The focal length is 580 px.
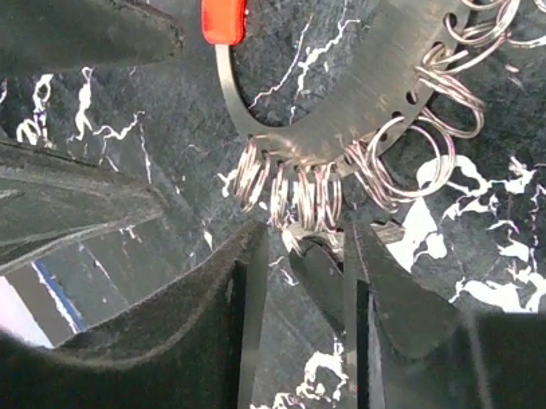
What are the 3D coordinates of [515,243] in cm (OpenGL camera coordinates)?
(6.7, -1.1, -15.6)

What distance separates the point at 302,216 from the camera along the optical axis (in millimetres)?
210

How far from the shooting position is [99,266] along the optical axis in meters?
0.344

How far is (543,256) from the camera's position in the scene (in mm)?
151

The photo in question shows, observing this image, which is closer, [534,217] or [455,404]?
[455,404]

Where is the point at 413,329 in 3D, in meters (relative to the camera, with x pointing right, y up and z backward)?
(0.018, -0.016, -0.075)

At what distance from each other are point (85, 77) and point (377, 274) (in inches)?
8.79

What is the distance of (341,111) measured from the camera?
182 mm

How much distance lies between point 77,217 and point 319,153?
0.256 feet

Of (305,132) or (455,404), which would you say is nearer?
(455,404)

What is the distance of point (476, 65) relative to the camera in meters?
0.145

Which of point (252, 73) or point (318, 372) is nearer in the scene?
point (252, 73)

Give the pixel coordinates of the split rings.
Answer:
(299, 196)

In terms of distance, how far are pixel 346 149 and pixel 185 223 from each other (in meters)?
0.104

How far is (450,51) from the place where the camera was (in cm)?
14.9

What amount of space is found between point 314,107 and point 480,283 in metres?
0.076

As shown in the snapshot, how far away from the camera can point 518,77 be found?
0.456 feet

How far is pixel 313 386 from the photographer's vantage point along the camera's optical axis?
9.54 inches
